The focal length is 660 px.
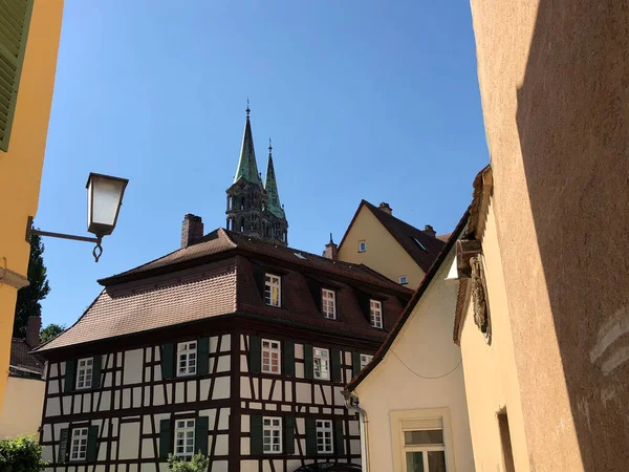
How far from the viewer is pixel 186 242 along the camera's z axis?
26.3 metres

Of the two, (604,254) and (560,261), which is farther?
(560,261)

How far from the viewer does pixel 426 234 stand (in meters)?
38.0

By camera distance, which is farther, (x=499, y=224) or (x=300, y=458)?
(x=300, y=458)

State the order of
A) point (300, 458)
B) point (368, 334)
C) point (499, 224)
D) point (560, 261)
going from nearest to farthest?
point (560, 261)
point (499, 224)
point (300, 458)
point (368, 334)

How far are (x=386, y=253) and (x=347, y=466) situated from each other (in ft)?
40.9

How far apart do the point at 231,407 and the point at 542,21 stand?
707 inches

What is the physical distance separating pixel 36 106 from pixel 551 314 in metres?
4.36

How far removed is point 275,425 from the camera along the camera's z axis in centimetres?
2061

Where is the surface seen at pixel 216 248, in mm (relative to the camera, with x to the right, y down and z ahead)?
(-3497, 430, 23500)

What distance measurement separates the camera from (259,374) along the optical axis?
67.5 ft

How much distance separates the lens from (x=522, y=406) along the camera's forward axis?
437 centimetres

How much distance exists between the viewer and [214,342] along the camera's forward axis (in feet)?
68.1

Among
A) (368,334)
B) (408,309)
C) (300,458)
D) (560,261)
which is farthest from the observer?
(368,334)

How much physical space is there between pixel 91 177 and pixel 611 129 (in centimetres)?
399

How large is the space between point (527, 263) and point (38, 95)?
415 centimetres

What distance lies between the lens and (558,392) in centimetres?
334

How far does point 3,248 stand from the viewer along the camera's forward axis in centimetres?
483

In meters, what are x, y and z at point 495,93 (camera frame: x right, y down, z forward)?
(1.29, -1.01, 4.70)

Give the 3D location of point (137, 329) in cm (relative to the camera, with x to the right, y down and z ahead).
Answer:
(-598, 318, 2231)

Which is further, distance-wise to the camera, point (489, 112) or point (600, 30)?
point (489, 112)

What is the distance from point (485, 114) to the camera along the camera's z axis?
5434 millimetres

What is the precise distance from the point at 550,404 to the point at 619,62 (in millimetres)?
2065
